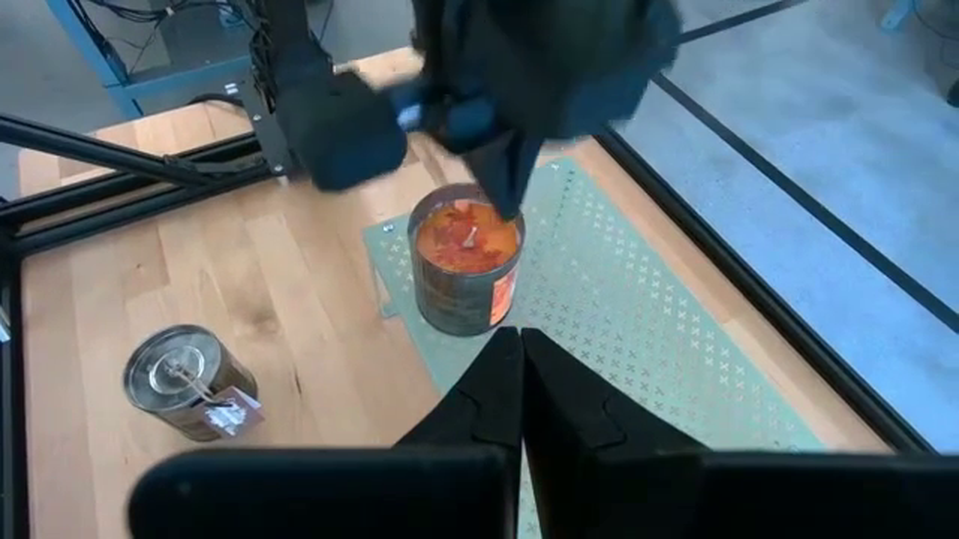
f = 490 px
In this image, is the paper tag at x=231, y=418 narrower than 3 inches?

yep

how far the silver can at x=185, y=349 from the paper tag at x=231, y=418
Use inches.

2.7 inches

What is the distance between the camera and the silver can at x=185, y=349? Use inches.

15.8 inches

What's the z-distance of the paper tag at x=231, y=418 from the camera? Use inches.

15.8 inches

